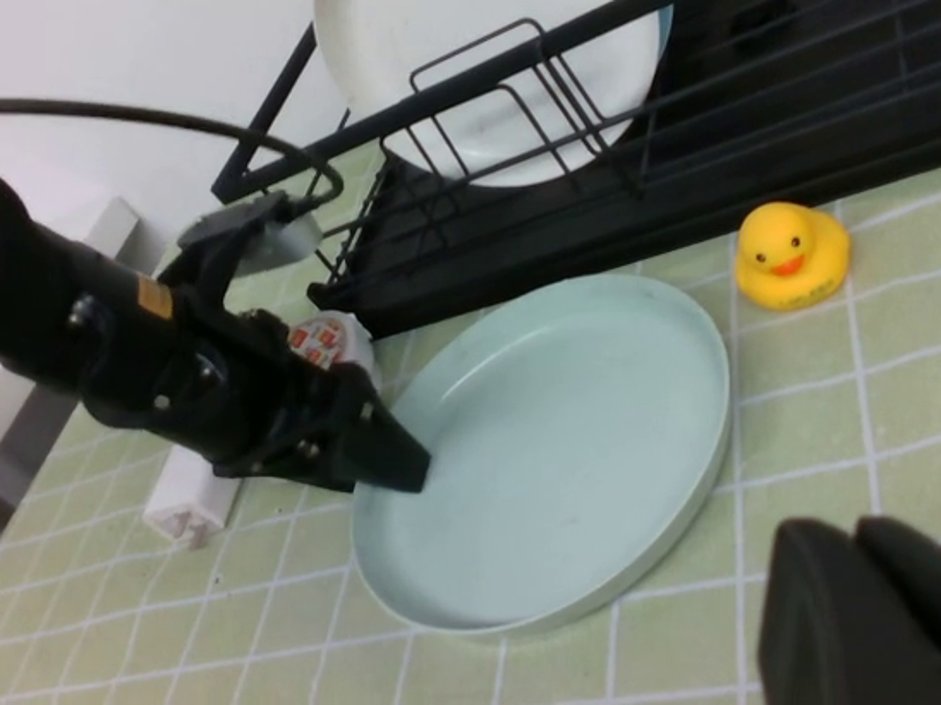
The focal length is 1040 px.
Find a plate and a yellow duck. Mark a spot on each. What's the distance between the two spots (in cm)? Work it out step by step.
Plate: pixel (570, 421), depth ≈ 47.2 cm
Yellow duck: pixel (792, 246), depth ≈ 41.8 cm
Gap in the image plane ≈ 11.1 cm
Depth gap = 47.2 - 41.8 = 5.4 cm
Straight-line distance = √(gap in the image plane² + depth gap²) = √(11.1² + 5.4²) = 12.3 cm
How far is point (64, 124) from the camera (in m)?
0.950
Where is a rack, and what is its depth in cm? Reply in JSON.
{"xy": [818, 78], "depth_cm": 50.3}
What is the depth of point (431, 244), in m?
0.610
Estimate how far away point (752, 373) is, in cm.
42.9
